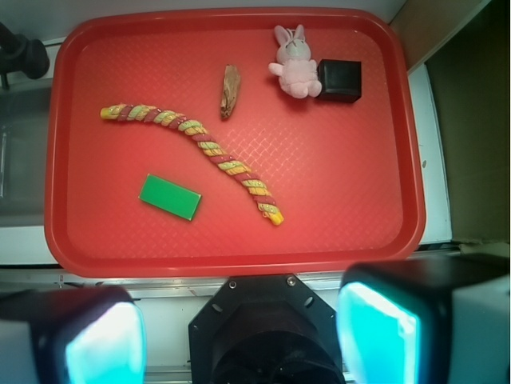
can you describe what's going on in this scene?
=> a red tray holds a twisted red and yellow rope-like item, a green block, a black block, a pink plush bunny and a small brown piece that looks like wood or bark. the dark gripper shows at the bottom edge, with a glowing bluish-white patch on each side.
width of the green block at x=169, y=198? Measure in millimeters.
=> I'd estimate 30 mm.
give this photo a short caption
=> assorted small items on a tray
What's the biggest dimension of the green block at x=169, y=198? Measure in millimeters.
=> Best guess, 61 mm.
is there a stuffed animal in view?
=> yes, there's a small pink bunny plush.
